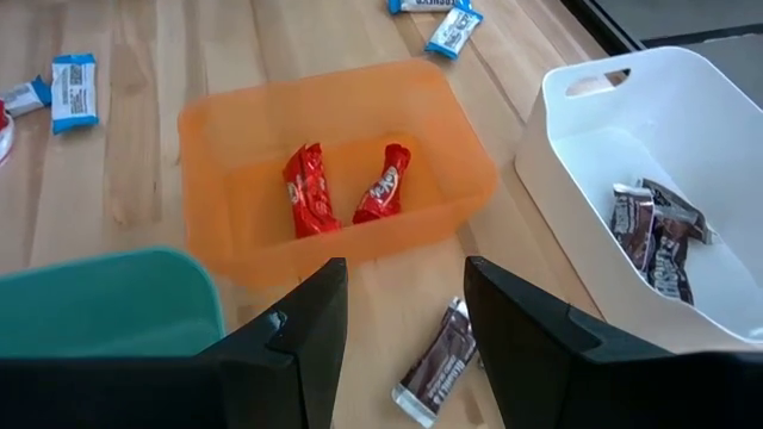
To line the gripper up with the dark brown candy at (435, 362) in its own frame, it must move 4.4 inches down.
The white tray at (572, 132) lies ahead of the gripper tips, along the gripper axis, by 9.5 inches.
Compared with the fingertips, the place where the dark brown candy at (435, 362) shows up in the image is lower.
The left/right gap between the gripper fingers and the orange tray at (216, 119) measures 4.9 inches to the left.
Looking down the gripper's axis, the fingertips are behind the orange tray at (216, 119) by 7.0 inches.
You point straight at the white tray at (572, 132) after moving 6.2 inches to the right and 0.1 inches up.
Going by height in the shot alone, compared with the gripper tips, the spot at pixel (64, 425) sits lower.
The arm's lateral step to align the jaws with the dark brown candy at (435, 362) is 0.9 inches to the right.
